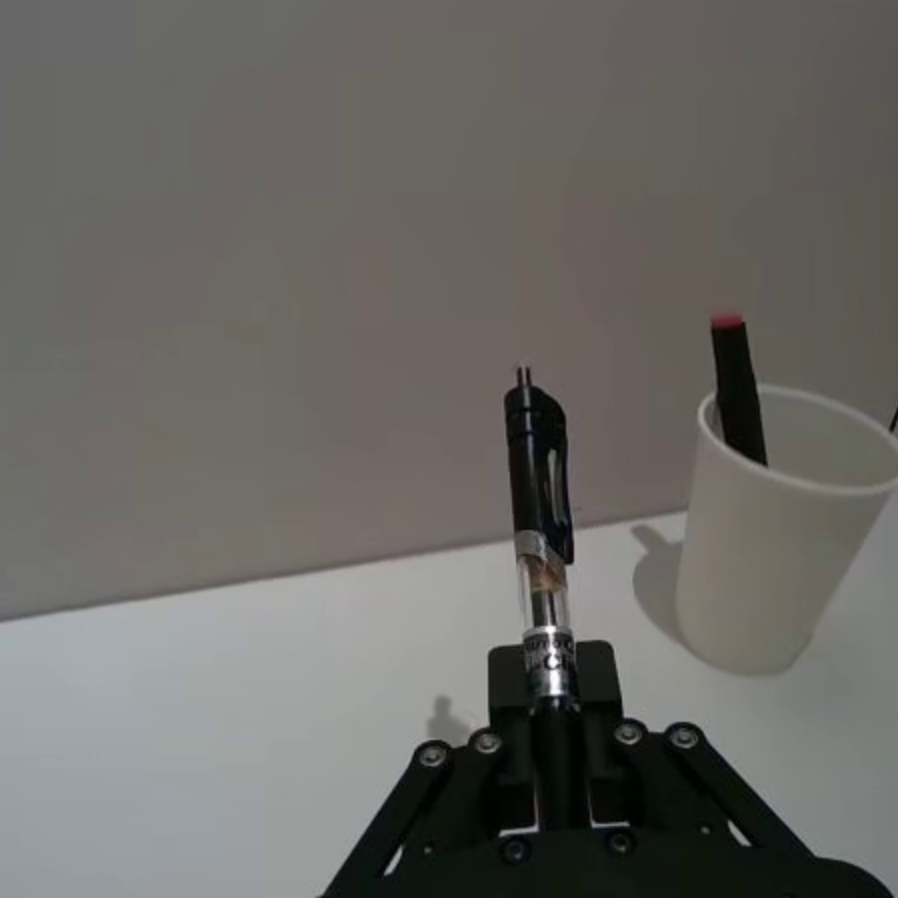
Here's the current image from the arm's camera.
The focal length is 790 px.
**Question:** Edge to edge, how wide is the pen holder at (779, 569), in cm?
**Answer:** 6.9 centimeters

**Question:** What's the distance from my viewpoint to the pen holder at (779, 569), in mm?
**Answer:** 317 millimeters

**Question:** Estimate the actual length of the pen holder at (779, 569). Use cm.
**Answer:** 12.8 centimeters

